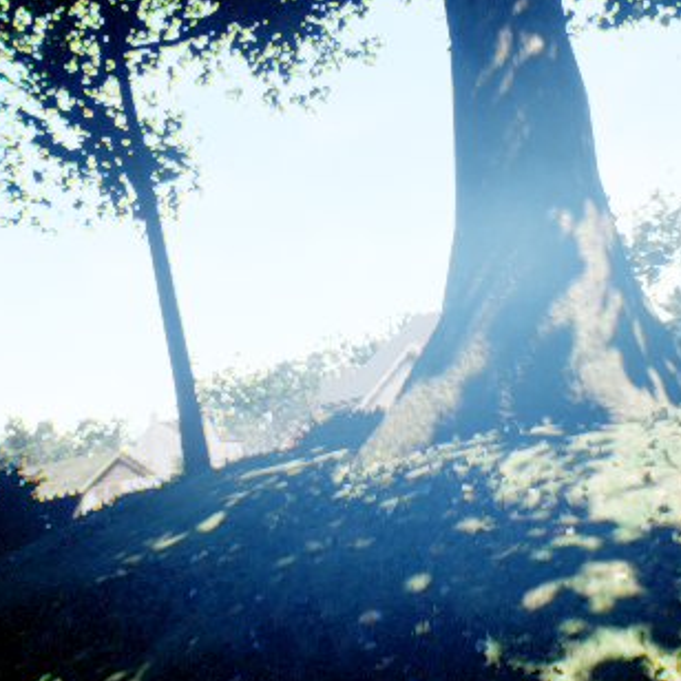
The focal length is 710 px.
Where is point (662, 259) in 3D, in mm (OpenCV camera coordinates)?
(32701, -8172, 67226)

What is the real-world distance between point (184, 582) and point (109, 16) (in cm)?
1703

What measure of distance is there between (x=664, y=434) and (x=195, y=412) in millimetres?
16269

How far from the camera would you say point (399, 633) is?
5298 mm

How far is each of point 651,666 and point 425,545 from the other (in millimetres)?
2451

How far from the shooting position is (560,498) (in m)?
6.13

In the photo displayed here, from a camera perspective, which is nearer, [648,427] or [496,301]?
[648,427]

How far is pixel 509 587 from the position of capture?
17.5 feet

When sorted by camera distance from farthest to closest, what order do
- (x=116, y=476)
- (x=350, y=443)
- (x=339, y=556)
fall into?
(x=116, y=476) → (x=350, y=443) → (x=339, y=556)

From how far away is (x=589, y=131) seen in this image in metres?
8.97

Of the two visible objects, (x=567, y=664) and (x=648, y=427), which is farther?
(x=648, y=427)

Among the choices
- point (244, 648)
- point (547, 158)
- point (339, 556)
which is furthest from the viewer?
point (547, 158)

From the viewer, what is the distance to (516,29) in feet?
28.5

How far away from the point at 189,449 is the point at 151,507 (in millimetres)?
9220

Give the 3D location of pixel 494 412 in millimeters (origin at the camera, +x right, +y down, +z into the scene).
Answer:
(1934, 860, 8675)

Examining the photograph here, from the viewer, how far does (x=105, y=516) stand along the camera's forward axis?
1381 centimetres

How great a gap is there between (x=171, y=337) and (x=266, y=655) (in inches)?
650

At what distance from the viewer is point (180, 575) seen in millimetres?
8372

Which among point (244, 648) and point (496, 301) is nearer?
point (244, 648)

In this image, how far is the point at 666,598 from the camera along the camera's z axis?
15.4ft

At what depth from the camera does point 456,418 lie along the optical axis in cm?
884

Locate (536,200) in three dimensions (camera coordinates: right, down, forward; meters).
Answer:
(2.45, -1.75, 8.39)

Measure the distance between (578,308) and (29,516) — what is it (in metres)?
23.7
